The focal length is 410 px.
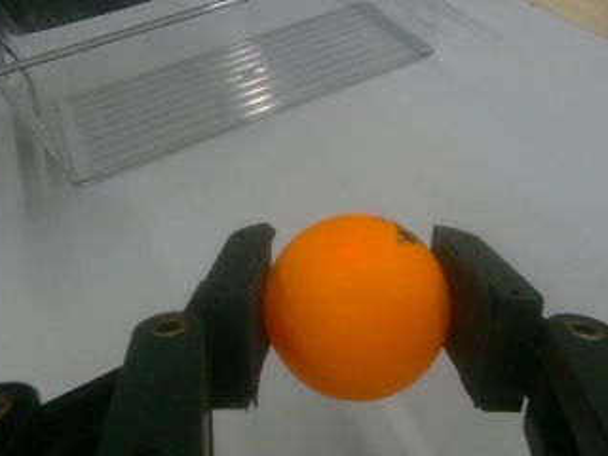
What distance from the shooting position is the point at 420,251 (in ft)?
0.272

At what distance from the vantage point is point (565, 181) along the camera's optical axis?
0.692 feet

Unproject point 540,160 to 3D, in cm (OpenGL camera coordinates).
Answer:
(12.9, 3.7, -22.0)

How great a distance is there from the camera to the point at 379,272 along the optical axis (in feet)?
0.252

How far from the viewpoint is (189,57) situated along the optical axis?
0.304 metres

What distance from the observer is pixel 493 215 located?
202mm

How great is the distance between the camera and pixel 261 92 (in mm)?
274

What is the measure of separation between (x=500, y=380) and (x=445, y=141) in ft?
0.613

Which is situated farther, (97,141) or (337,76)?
(337,76)

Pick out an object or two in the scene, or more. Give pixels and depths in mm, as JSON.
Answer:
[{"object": "ball", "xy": [358, 306], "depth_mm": 75}]

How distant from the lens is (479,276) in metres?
0.074

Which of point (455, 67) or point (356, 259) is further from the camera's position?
point (455, 67)

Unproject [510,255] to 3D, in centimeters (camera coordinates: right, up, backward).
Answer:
(9.5, -1.3, -18.7)

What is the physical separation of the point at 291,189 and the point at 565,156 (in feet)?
0.493

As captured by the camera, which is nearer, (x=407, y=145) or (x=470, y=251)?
(x=470, y=251)

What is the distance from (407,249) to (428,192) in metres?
0.141

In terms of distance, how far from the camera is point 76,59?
19.0cm

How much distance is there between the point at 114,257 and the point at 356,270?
0.163 metres
